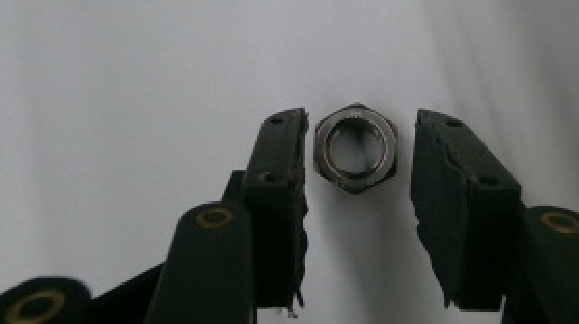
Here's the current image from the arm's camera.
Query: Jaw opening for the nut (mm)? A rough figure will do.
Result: 17 mm
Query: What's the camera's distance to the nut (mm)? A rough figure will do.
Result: 124 mm
